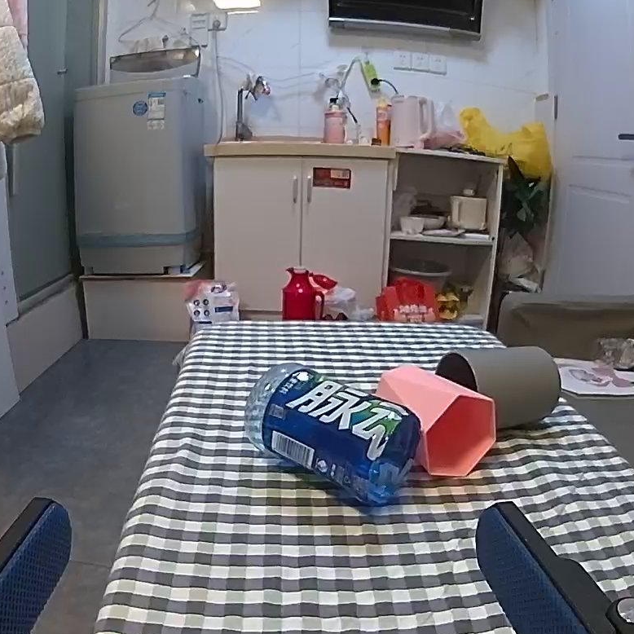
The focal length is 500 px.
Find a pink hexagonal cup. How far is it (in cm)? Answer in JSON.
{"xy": [446, 429], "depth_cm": 33.3}
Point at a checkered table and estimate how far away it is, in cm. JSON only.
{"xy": [315, 620], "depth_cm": 23.5}
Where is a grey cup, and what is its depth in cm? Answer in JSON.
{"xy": [507, 384], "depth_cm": 37.6}
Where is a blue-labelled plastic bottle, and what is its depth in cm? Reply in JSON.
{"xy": [336, 437], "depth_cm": 30.6}
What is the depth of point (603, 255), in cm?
156.9
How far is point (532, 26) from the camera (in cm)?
182.3
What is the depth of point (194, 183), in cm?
194.5
